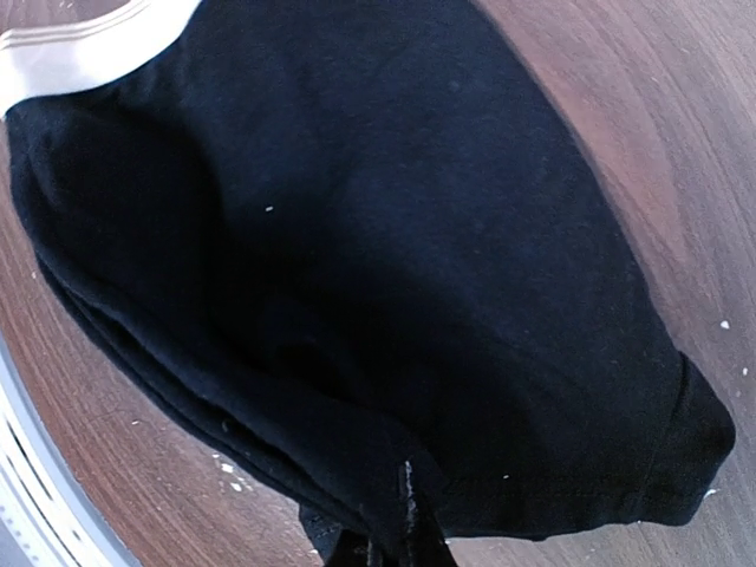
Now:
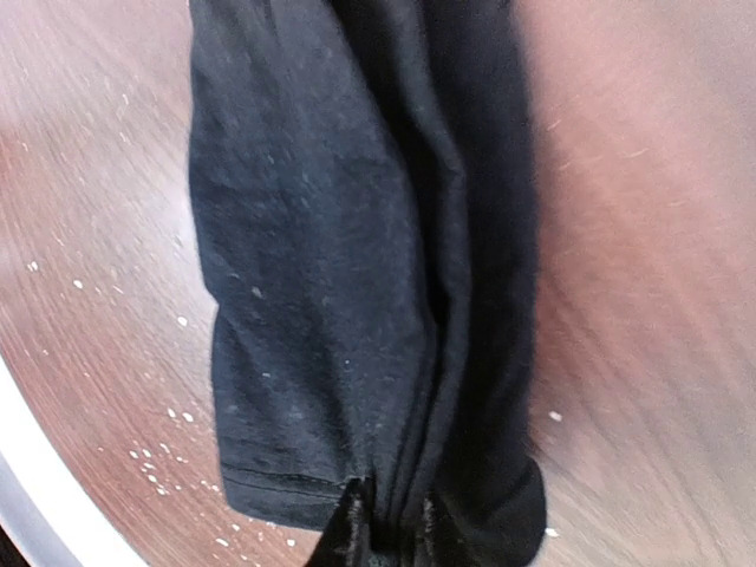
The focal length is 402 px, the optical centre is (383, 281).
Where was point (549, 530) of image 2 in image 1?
[711, 487]
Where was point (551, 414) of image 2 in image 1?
[742, 366]
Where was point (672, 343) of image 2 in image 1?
out of view
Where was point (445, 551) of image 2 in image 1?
on the gripper
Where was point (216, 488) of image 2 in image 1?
hidden
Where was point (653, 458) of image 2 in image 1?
out of view
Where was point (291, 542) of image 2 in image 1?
hidden
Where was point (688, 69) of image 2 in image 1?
out of view
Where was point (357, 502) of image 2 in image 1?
on the gripper
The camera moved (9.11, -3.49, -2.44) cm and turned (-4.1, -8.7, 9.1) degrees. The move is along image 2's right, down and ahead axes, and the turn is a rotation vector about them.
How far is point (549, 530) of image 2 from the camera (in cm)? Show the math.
Same point in image 1: (711, 487)
Lens distortion: too large to triangulate
Depth ≈ 10.9 cm
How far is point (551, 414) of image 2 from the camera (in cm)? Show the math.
Same point in image 1: (742, 366)
Lens distortion: too large to triangulate
Depth ≈ 10.1 cm
